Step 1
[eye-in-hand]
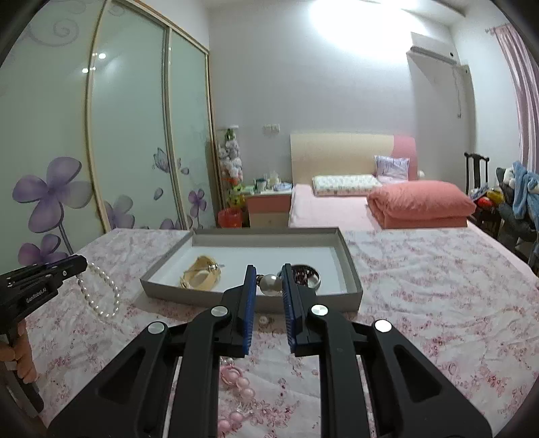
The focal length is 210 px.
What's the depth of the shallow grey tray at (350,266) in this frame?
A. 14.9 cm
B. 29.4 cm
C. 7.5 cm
B

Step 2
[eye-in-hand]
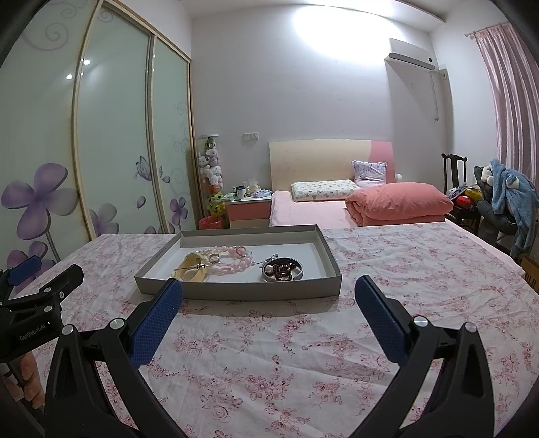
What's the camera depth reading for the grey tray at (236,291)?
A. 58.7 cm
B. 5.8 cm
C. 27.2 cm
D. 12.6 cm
C

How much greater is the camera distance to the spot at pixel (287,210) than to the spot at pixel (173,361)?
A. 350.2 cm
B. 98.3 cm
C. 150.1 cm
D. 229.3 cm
C

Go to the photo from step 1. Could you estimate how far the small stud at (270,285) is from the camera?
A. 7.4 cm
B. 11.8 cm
B

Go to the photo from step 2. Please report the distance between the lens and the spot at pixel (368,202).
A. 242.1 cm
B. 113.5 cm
B

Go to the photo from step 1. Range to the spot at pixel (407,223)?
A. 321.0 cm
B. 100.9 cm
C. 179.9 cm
B

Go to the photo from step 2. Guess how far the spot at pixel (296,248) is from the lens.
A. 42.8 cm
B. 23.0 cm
A

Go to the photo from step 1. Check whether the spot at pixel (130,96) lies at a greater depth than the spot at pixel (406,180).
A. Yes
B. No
B

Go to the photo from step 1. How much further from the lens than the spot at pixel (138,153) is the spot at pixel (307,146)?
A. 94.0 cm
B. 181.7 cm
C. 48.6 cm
A

